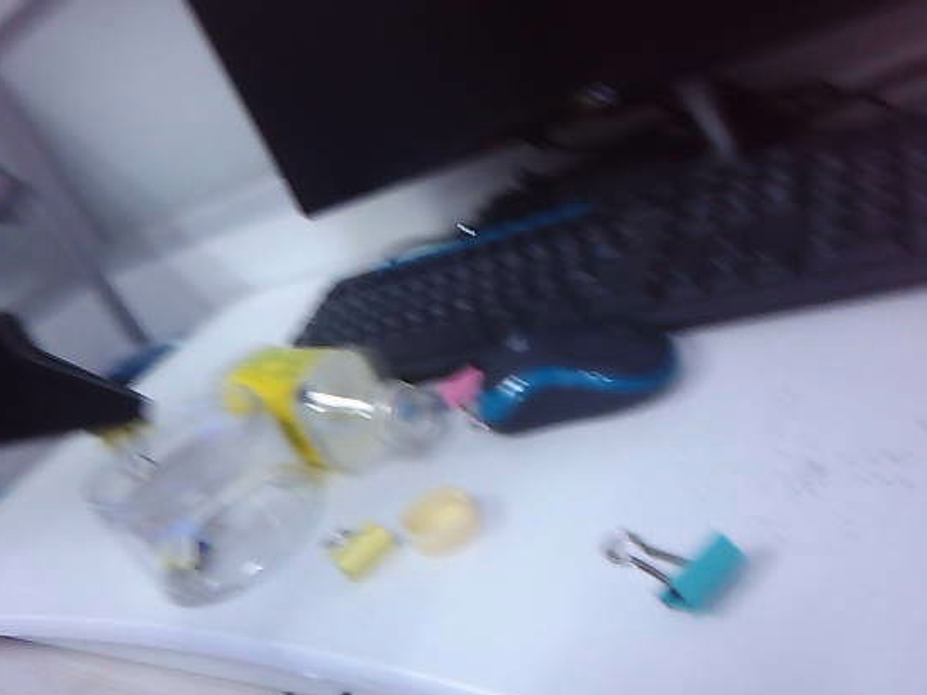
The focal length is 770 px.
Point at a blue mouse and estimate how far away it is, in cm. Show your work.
Position in the image: (578, 372)
Endpoints: (482, 390), (674, 348)
Size in pixels = √((674 - 482)² + (390 - 348)²) = 197 px
Physical size ≈ 8.9 cm
Depth = focal length × physical size / size in pixels = 770 × 8.9 / 197 = 34.8 cm
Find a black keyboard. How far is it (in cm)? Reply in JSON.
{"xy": [815, 219], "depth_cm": 36.3}
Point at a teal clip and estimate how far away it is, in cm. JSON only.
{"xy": [707, 575], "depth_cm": 24.0}
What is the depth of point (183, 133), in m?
0.80
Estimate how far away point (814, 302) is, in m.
0.34
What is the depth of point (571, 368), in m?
0.35
